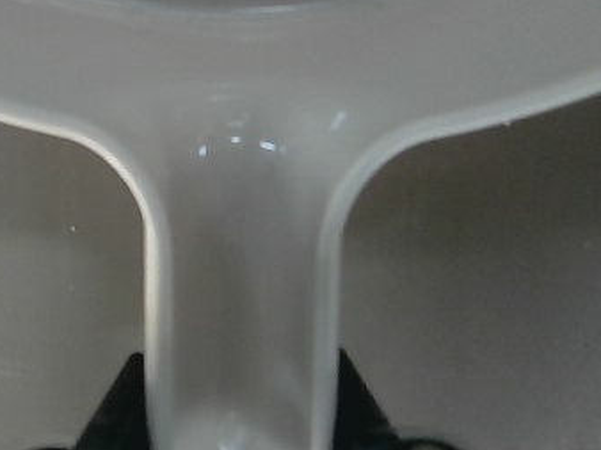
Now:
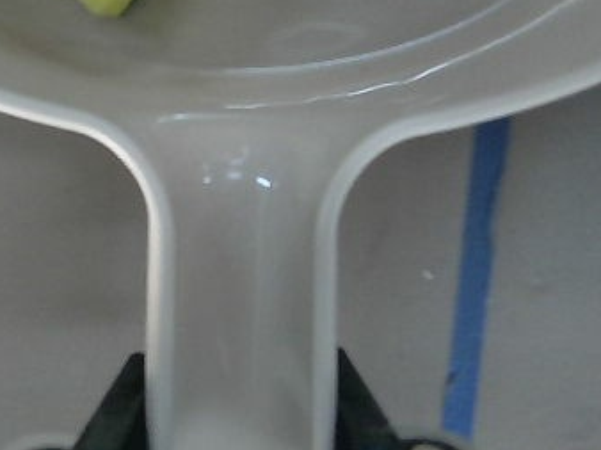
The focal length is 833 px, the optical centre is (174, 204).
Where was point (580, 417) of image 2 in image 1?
out of view
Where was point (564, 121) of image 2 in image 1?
out of view
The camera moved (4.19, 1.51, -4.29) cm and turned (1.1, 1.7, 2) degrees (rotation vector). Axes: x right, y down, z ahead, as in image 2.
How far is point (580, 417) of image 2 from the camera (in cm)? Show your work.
In image 1: out of view, so can't triangulate
Depth by eye ≈ 26.5 cm
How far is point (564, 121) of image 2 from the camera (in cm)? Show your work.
In image 1: out of view, so can't triangulate
Depth by eye ≈ 23.5 cm
